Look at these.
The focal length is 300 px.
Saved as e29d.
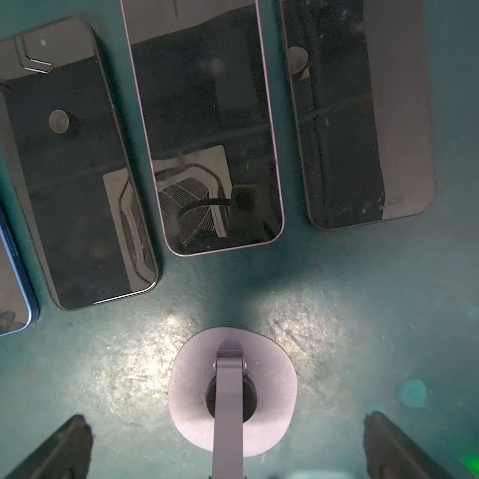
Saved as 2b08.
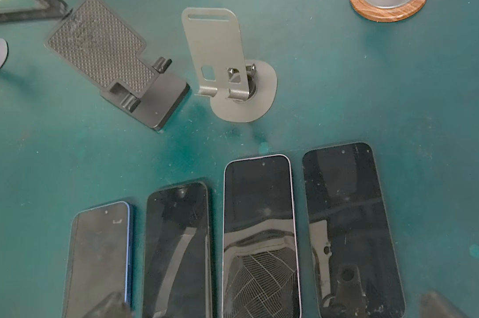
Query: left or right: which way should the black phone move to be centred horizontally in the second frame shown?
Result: left
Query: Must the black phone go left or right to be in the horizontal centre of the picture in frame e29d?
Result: left
